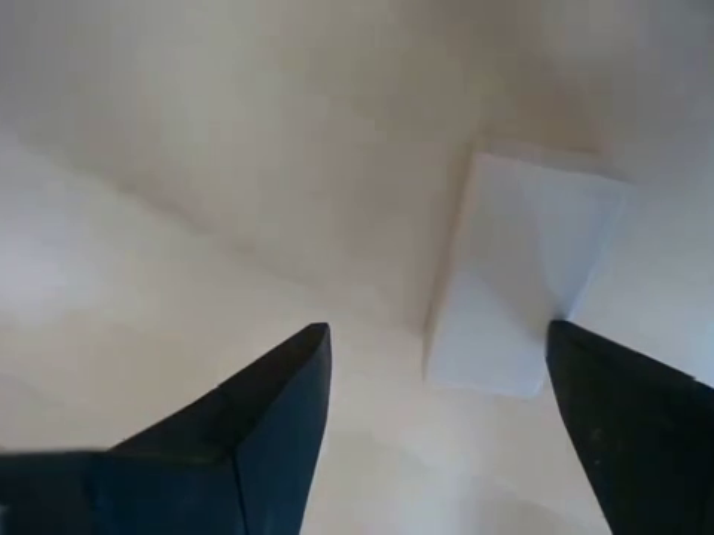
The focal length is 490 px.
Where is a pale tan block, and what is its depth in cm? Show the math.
Pixel: (519, 283)
Edge pixels: (449, 255), (581, 289)
Size in pixels = sqrt((581 - 449)^2 + (289 - 255)^2) = 136 px
Physical size: about 3.4 cm
Distance = focal length * physical size / size in pixels = 490 * 3.4 / 136 = 12.2 cm
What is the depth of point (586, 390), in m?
0.090
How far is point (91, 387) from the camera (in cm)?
16.5
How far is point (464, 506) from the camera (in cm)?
17.4
